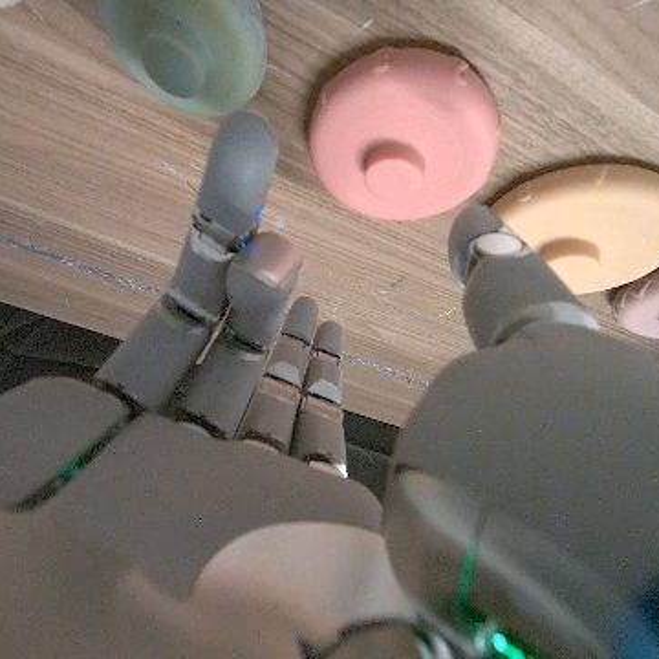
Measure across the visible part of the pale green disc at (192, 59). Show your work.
True size ≈ 6.1 cm
Edges: (119, 59), (266, 59)
Size in the image = 266 − 119 = 147 px
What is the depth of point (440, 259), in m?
0.27
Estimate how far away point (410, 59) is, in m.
0.15
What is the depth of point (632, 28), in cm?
13.7
